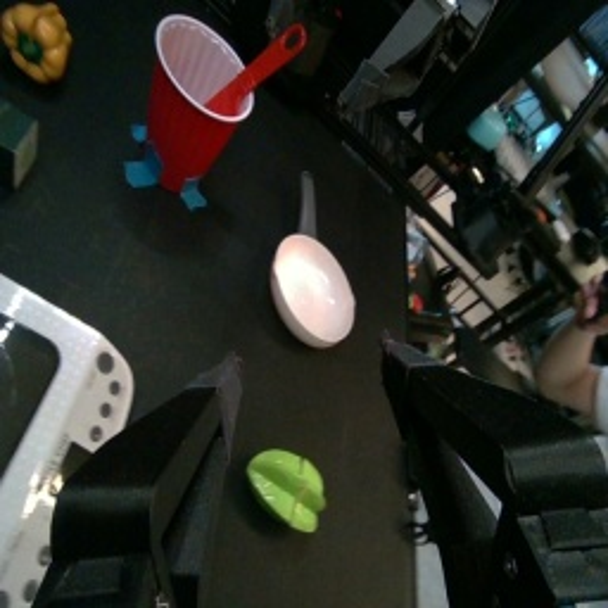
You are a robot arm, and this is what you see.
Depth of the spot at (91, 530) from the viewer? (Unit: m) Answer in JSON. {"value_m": 0.069}
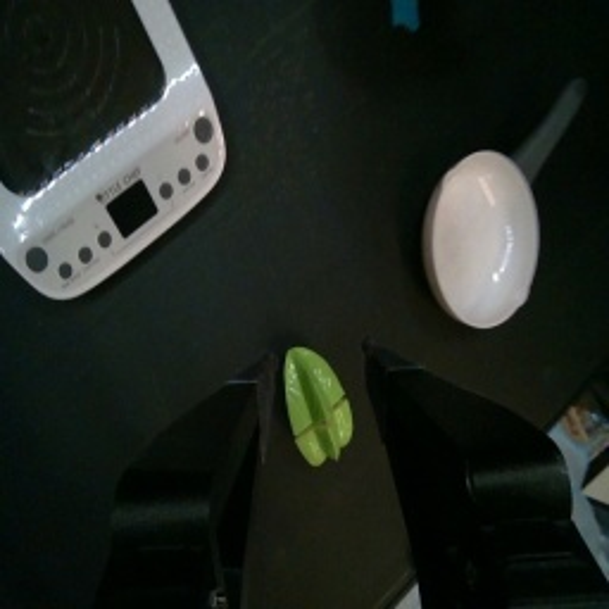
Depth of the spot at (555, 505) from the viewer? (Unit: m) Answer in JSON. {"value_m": 0.072}
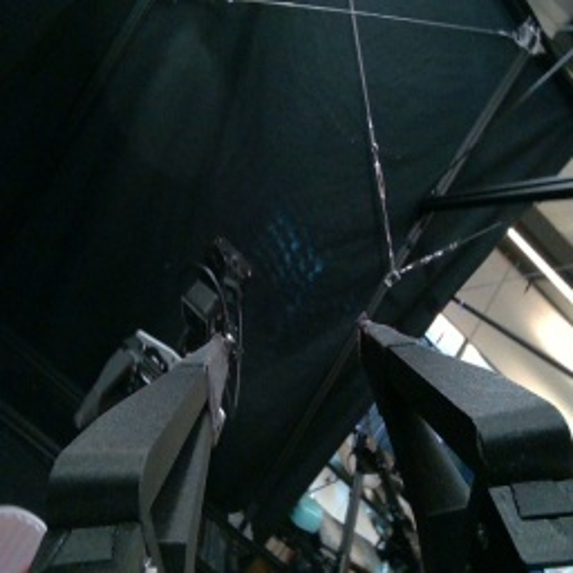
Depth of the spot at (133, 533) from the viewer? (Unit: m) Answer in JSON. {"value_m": 0.068}
